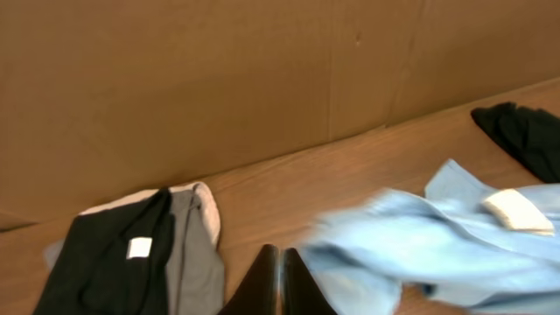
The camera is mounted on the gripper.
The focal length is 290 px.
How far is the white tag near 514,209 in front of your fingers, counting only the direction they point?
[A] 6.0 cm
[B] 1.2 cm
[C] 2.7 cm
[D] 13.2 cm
[D]
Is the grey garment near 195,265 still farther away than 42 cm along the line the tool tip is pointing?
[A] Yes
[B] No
[B]
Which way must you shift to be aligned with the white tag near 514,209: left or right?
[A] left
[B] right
[B]
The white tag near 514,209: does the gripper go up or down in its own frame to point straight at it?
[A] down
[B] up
[A]
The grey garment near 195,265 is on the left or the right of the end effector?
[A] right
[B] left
[B]
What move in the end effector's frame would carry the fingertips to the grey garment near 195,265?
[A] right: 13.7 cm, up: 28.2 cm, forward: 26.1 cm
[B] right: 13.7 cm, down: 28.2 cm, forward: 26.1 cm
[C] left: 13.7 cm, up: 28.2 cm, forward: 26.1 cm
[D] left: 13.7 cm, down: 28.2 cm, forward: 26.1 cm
[D]
